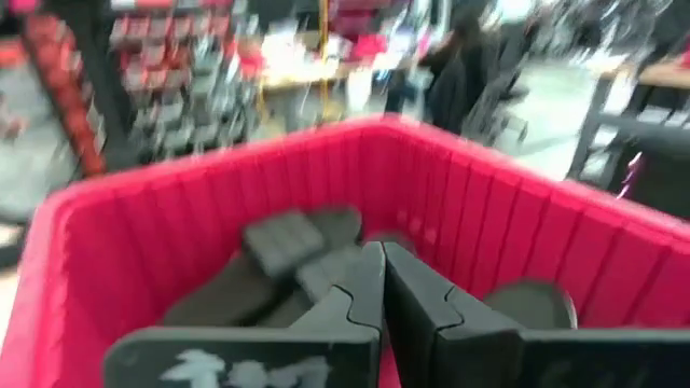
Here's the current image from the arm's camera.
Can you tell how far the surface at (637, 177) is from the camera? Round it.
Answer:
About 2.1 m
distance camera the surface at (302, 69)
Round it.
Answer:
About 2.4 m
Which would the camera see as farther away: the surface at (309, 74) or the surface at (518, 217)?
Answer:
The surface at (309, 74)
